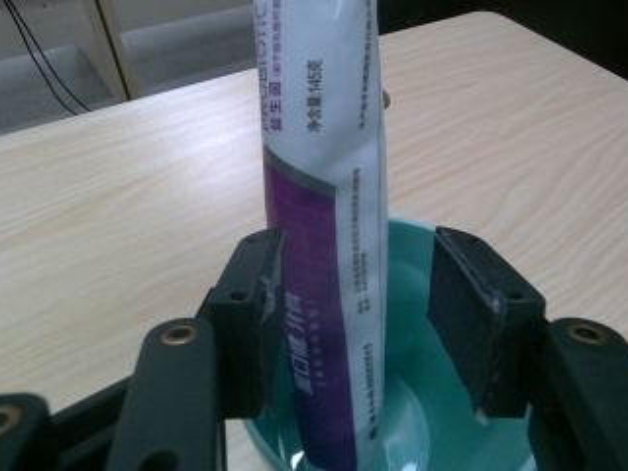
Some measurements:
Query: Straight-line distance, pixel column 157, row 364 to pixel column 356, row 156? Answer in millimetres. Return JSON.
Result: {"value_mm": 71}
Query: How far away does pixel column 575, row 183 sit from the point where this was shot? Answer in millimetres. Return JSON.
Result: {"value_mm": 305}
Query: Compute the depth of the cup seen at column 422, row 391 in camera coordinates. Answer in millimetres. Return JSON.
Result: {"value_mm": 187}
